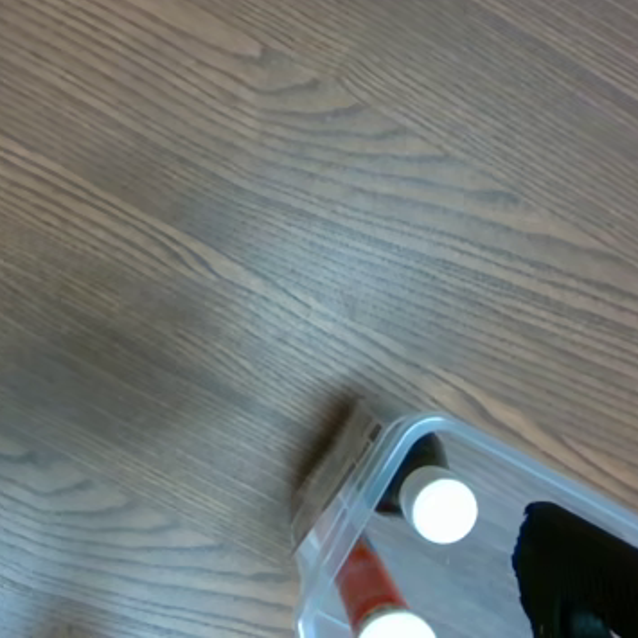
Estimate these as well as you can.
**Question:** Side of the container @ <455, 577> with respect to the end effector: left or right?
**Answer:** right

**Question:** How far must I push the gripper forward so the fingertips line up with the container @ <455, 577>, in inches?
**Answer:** 7.8 in

